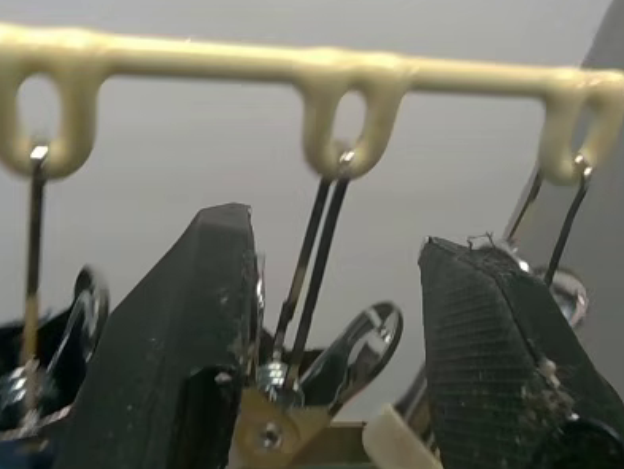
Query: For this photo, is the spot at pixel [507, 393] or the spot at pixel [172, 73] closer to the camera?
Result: spot at pixel [507, 393]
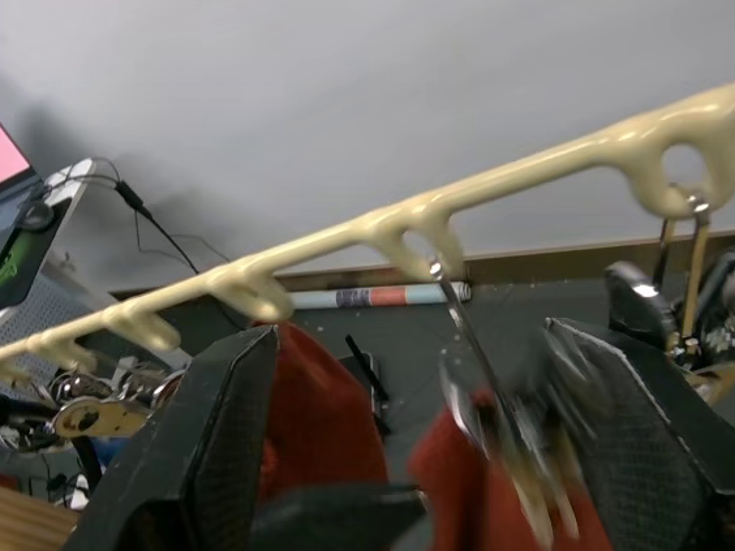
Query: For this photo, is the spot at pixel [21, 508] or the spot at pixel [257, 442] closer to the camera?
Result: spot at pixel [257, 442]
